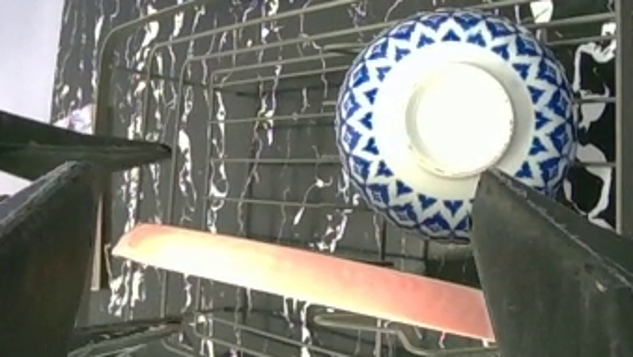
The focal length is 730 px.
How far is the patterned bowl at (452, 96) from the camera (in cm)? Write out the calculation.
Physical size ≈ 10.9 cm
Edge pixels: (348, 177), (558, 63)
Apparent size = √((558 − 348)² + (177 − 63)²) = 239 px
Distance = focal length × physical size / apparent size = 730 × 10.9 / 239 = 33.3 cm
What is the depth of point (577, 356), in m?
0.092
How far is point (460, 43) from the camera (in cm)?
32.3
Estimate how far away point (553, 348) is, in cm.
10.1
